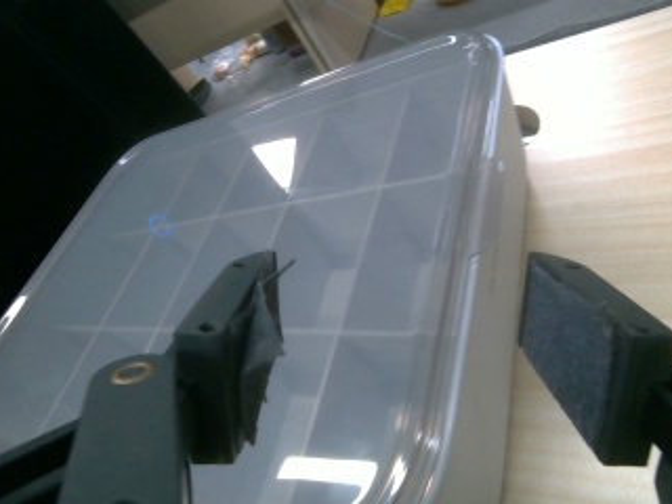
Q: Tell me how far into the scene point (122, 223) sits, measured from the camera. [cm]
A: 34.2 centimeters
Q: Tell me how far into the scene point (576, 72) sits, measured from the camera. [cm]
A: 28.5 centimeters
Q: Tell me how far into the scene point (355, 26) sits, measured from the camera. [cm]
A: 160.0 centimeters
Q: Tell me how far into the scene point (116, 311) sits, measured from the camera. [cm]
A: 29.5 centimeters
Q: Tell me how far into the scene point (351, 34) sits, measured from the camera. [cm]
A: 157.0 centimeters
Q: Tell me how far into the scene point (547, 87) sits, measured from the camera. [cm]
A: 29.1 centimeters
